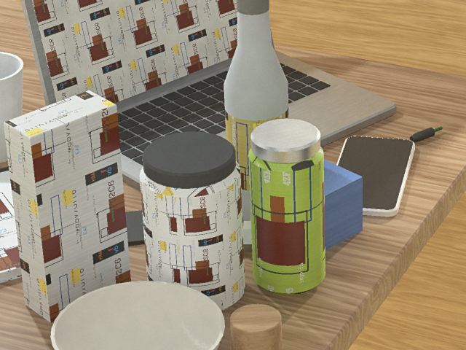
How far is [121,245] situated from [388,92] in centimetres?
47.2

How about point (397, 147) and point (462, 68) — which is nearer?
point (397, 147)

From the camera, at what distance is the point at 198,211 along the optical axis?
1367 mm

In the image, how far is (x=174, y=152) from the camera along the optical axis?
54.65 inches

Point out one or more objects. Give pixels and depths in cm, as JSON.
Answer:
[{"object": "plug", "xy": [424, 134], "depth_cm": 169.4}]

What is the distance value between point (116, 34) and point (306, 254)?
43.6 cm

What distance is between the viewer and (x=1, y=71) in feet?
5.594

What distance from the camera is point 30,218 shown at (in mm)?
1385

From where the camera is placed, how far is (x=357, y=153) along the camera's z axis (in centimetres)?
166.2

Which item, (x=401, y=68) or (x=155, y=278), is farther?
(x=401, y=68)

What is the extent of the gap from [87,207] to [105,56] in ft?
1.226

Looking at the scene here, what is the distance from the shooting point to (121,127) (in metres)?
1.727

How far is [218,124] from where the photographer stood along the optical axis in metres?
1.724

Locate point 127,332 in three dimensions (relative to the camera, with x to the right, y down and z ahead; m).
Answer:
(-0.091, 0.135, 1.392)

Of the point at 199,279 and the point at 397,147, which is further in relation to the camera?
the point at 397,147

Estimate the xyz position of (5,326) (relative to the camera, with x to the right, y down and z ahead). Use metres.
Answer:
(-0.200, 0.133, 1.423)

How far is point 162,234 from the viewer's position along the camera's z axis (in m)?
1.386

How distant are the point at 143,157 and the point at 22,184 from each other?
10.4 cm
